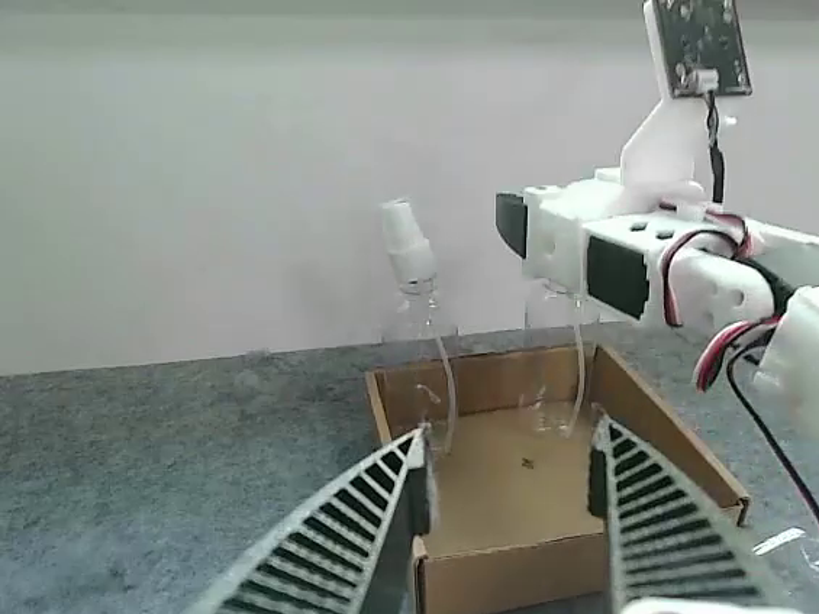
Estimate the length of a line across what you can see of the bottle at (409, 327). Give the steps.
Actual size ≈ 4.2 cm
Edge pixels: (383, 327), (457, 327)
Size in pixels = 457 - 383 = 74 px
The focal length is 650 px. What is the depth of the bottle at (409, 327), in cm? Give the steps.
Distance = focal length * actual size / size in pixels = 650 * 4.2 / 74 = 36.9 cm
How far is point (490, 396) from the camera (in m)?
0.411
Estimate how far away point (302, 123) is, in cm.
42.7
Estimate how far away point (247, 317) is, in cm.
47.4
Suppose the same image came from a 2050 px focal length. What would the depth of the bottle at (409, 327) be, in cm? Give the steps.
Distance = focal length * actual size / size in pixels = 2050 * 4.2 / 74 = 116.4 cm
